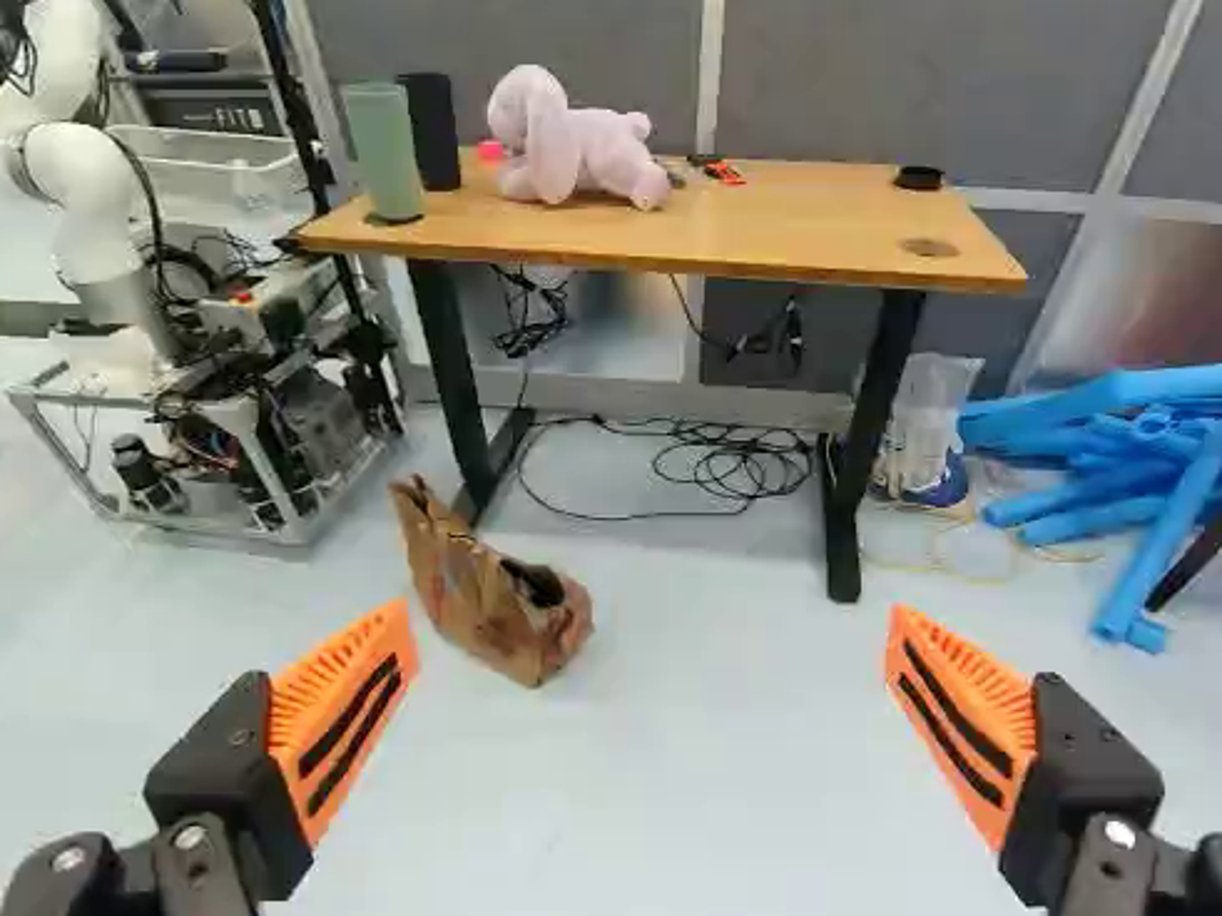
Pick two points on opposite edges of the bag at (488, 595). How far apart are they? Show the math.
Real size ≈ 37.5 cm
Edges: (401, 537), (575, 653)
Size in pixels = √((575 - 401)² + (653 - 537)²) = 209 px
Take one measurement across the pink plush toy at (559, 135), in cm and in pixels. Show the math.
Real size ≈ 25.2 cm
Edges: (489, 130), (646, 142)
Size in pixels = √((646 - 489)² + (142 - 130)²) = 157 px
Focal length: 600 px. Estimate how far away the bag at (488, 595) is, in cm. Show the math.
Distance from the camera = focal length · real size / size in pixels = 600 · 37.5 / 209 = 107.7 cm
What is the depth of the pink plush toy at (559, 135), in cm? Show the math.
Distance from the camera = focal length · real size / size in pixels = 600 · 25.2 / 157 = 96.3 cm
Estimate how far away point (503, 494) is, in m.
1.50
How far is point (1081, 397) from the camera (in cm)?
130.8
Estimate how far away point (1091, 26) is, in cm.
107.0
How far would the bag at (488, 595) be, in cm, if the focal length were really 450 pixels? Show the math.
Distance from the camera = focal length · real size / size in pixels = 450 · 37.5 / 209 = 80.7 cm
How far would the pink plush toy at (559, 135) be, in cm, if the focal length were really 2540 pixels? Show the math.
Distance from the camera = focal length · real size / size in pixels = 2540 · 25.2 / 157 = 407.7 cm
